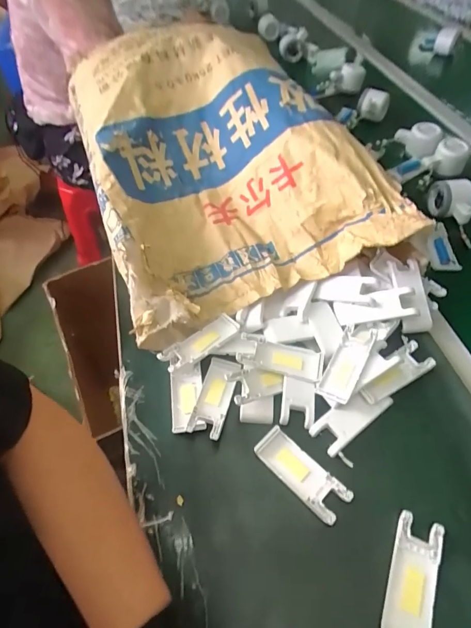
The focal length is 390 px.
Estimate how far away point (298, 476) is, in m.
0.40
